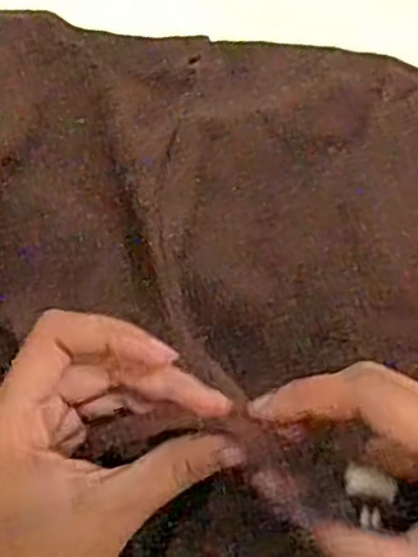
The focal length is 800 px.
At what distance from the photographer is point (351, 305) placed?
425 mm

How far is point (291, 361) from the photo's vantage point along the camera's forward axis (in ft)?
1.358

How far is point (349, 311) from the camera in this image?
423mm

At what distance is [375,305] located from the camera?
0.424 metres

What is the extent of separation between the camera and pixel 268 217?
1.458 feet

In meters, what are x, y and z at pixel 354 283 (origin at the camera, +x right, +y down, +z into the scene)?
(0.075, 0.001, 0.428)

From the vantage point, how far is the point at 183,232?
1.433ft

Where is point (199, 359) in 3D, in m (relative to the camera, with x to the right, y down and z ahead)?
(-0.005, 0.039, 0.401)

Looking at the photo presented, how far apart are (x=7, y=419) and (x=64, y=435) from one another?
1.80 inches

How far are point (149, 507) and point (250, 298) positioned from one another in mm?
147

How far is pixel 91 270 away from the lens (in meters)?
0.421

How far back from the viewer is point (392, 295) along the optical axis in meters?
0.425

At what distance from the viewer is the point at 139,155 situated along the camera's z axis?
46.9 centimetres

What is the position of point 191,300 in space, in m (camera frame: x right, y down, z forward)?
(-0.009, 0.011, 0.418)

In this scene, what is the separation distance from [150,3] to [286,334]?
34.7 centimetres
